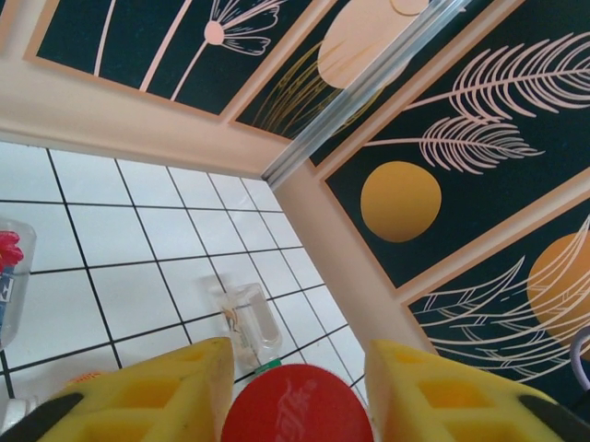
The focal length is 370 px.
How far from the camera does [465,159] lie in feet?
2.362

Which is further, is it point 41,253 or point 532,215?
point 532,215

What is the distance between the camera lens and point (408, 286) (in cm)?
78.2

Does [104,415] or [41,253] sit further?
[41,253]

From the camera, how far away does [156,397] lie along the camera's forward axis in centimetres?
7.2

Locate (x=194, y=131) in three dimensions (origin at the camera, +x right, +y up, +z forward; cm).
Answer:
(-19.0, 17.7, 69.9)

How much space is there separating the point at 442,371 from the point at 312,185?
856 millimetres

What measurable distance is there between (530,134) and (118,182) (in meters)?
0.717

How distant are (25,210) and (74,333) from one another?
6.56 inches

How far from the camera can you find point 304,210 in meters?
0.931

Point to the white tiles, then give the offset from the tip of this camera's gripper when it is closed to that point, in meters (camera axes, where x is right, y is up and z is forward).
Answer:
[138,295], offset (-0.204, -0.061, 0.383)

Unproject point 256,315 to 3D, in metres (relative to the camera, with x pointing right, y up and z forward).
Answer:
(-0.053, -0.135, 0.531)

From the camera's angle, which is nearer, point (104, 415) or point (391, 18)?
point (104, 415)

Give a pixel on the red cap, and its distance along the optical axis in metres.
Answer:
[297,410], 0.082 metres

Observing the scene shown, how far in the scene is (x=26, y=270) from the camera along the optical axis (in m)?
0.396

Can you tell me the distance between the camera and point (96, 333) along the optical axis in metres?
0.410

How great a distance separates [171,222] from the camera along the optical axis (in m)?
0.601

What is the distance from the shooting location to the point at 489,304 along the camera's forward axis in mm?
695

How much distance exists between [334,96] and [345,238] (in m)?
0.329
